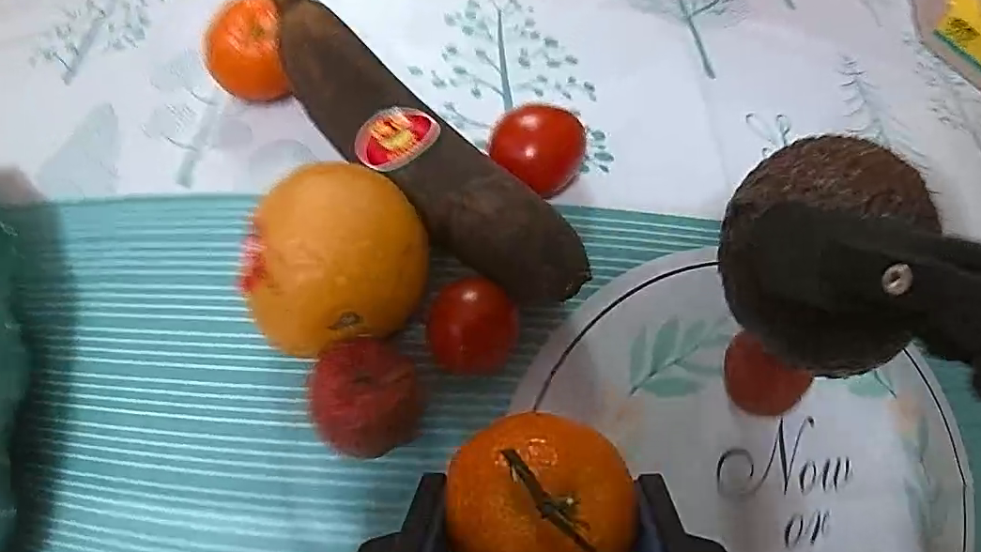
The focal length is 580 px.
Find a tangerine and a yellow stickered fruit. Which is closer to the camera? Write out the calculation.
Tangerine: pixel (538, 487), depth ≈ 9.7 cm
Yellow stickered fruit: pixel (335, 246), depth ≈ 13.5 cm
Comparison: 9.7 < 13.5
Answer: tangerine
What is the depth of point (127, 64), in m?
0.20
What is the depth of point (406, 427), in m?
0.15
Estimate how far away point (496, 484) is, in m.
0.10
